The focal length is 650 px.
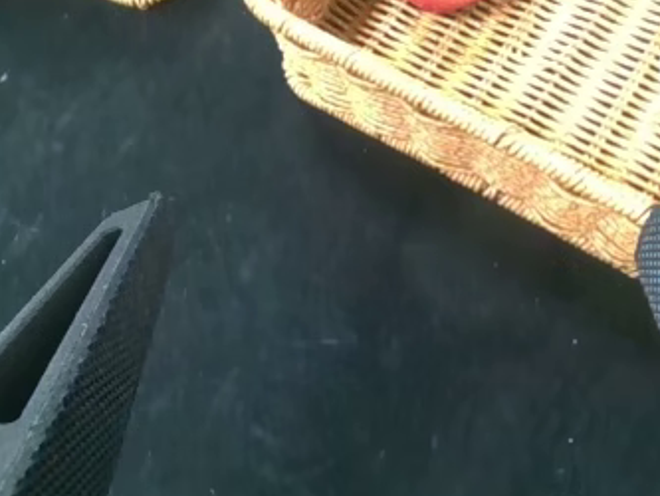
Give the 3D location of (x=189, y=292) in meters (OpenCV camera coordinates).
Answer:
(-0.067, 0.021, 0.310)

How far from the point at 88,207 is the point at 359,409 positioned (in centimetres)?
17.4

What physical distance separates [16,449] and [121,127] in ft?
0.955

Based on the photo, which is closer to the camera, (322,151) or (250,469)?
(250,469)

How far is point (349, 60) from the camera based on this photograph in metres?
0.249

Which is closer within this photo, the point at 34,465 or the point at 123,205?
the point at 34,465

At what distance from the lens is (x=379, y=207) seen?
11.88 inches

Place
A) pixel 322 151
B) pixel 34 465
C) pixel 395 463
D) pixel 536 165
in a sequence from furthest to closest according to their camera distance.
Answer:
pixel 322 151 > pixel 395 463 > pixel 536 165 > pixel 34 465

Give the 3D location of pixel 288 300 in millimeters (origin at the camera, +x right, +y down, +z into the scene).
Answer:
(-19, 24, 298)

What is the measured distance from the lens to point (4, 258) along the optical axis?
33.6 cm

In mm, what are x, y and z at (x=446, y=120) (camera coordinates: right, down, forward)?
(43, -47, 234)

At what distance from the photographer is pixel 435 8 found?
0.299 m

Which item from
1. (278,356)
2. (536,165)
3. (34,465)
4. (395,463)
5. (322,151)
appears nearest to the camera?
(34,465)

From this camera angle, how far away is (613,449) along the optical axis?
0.251m

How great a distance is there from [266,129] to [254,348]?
0.109 meters

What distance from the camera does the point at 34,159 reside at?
13.75 inches

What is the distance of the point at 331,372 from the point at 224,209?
9.6 cm

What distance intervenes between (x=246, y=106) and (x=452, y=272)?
0.137 m

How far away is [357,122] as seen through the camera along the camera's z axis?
0.309 meters

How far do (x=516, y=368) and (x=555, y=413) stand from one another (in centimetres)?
2.4

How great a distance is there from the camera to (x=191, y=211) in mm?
322

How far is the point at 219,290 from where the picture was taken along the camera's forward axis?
0.307 m

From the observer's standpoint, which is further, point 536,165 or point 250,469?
point 250,469
